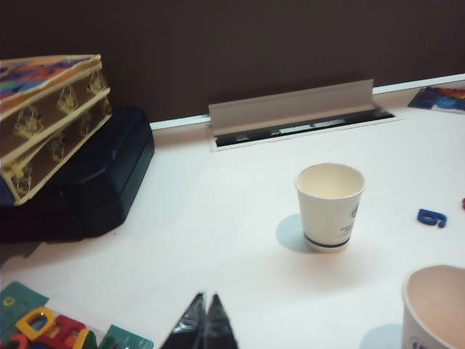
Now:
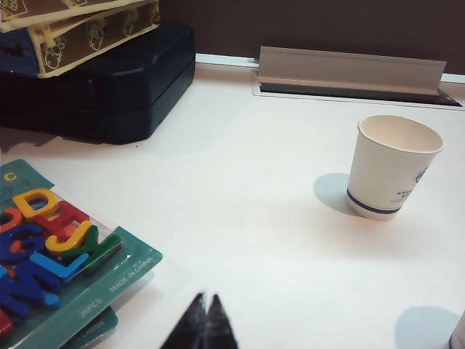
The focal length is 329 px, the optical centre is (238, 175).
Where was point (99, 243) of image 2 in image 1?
[98, 346]
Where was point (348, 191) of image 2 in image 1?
[304, 234]
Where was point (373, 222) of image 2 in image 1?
[331, 256]
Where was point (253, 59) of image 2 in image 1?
[205, 115]
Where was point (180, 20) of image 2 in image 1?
[131, 98]
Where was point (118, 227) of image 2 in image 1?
[111, 325]
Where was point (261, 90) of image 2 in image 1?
[218, 145]
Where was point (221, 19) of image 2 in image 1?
[167, 89]
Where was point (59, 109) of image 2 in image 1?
[38, 220]
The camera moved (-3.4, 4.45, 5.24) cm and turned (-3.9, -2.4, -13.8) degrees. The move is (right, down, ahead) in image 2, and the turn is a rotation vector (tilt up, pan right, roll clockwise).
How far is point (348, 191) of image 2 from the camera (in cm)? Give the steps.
Same point in image 1: (304, 234)
Lens distortion: small
Corrected for the turn = (304, 234) rotated by (3.9, 2.4, 13.8) degrees = (304, 227)
Disparity in x = 304 - 348 = -44 px
Pixels from centre = 304 - 238 = 66 px
Depth = (focal length * move right - pixels from centre * move ahead) / disparity = (329 * (-3.4) - 66 * 5.24) / (-44) = (-1118.6 - 345.84) / (-44) = -1464.44 / (-44) = 33.3 cm
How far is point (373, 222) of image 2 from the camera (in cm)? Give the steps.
Same point in image 1: (331, 256)
Lens distortion: small
Corrected for the turn = (331, 256) rotated by (3.9, 2.4, 13.8) degrees = (325, 255)
Disparity in x = 325 - 373 = -48 px
Pixels from centre = 325 - 238 = 87 px
Depth = (focal length * move right - pixels from centre * move ahead) / disparity = (329 * (-3.4) - 87 * 5.24) / (-48) = (-1118.6 - 455.88) / (-48) = -1574.48 / (-48) = 32.8 cm
